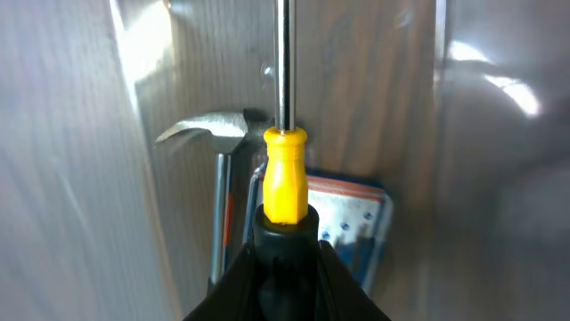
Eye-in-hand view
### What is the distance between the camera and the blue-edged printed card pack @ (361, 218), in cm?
The depth is 15.5 centimetres.

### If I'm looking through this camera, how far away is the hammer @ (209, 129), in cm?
Its depth is about 15.3 centimetres.

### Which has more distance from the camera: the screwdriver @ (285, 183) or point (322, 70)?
My answer is point (322, 70).

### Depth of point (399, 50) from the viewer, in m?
Looks like 0.141 metres.

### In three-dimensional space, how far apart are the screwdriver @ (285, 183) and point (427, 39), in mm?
I get 114 millimetres.

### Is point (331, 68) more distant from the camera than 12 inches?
no

